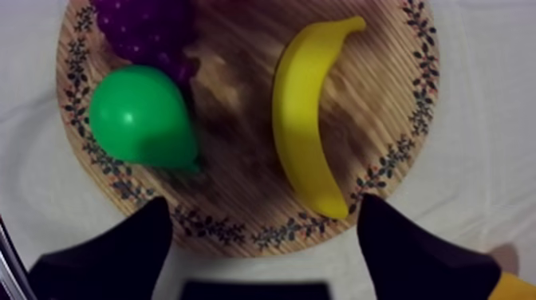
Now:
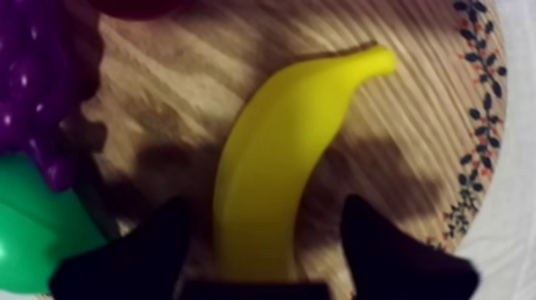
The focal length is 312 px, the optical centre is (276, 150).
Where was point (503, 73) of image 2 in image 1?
[433, 31]
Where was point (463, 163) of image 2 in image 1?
[414, 84]
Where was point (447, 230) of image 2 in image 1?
[413, 130]
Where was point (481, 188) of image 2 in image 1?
[431, 102]
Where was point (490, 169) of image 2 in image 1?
[434, 89]
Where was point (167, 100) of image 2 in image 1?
[241, 45]
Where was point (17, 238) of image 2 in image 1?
[156, 101]
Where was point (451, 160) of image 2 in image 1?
[407, 82]
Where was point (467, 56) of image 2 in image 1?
[408, 22]
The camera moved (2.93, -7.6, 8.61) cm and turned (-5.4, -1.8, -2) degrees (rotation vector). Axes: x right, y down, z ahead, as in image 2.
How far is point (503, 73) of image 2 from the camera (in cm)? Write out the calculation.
Match in image 1: (433, 31)
Lens distortion: too large to triangulate
Estimated depth ≈ 11.7 cm
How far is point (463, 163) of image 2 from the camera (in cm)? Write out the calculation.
Match in image 1: (414, 84)
Lens distortion: too large to triangulate
Estimated depth ≈ 13.1 cm
